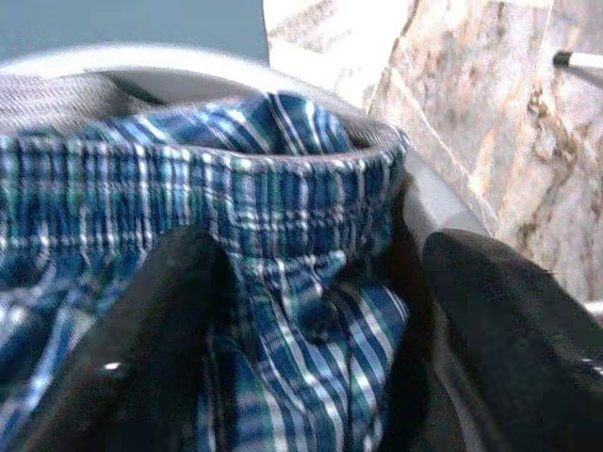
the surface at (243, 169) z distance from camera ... 8 cm
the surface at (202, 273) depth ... 9 cm
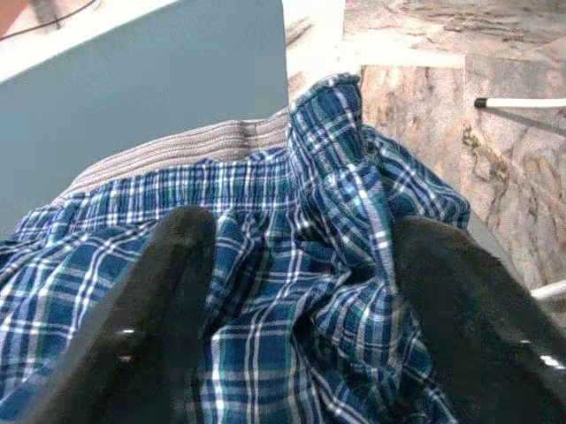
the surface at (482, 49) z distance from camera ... 102 cm
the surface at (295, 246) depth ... 13 cm
